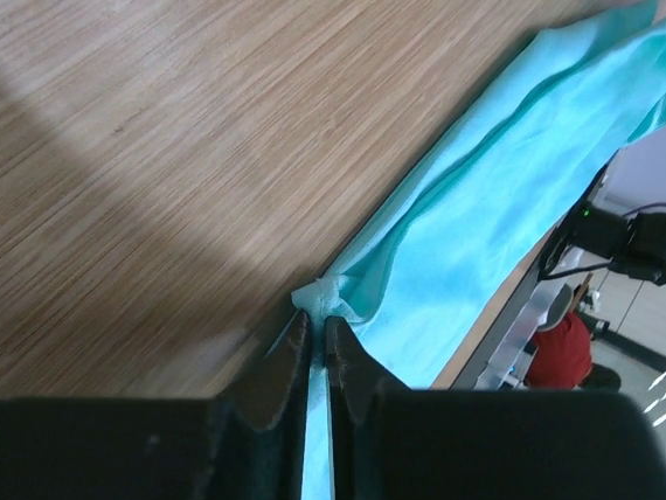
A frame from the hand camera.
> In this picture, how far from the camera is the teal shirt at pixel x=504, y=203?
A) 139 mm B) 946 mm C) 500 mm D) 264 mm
D
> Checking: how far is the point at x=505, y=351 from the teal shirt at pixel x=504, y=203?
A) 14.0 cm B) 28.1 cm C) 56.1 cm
C
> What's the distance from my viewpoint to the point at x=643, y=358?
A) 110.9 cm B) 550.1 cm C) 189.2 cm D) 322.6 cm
D
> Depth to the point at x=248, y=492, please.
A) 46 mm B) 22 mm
A
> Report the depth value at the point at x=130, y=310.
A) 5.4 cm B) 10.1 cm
B
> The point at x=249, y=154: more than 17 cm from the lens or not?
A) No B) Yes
A
